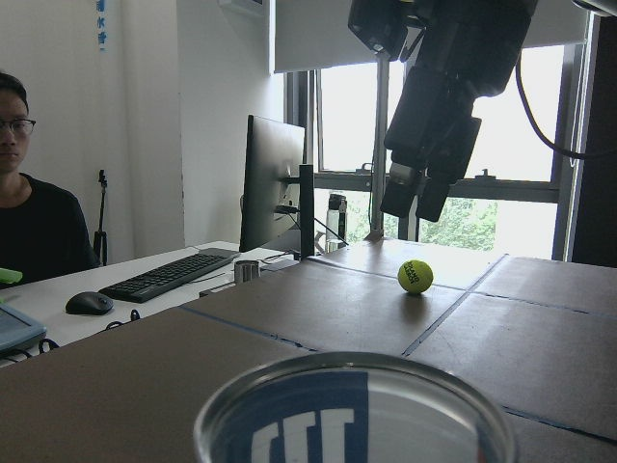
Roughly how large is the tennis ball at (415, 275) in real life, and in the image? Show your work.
True size ~ 6.7 cm
Edge pixels: (403, 288), (427, 264)
Size in the image = sqrt((427 - 403)**2 + (288 - 264)**2) = 34 px
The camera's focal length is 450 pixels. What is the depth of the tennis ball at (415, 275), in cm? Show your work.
Depth = focal length * true size / size in the image = 450 * 6.7 / 34 = 88.7 cm
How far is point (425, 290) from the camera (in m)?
0.902
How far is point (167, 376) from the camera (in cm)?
55.0
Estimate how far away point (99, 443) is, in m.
0.423
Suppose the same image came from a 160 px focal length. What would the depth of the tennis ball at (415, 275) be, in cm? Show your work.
Depth = focal length * true size / size in the image = 160 * 6.7 / 34 = 31.5 cm
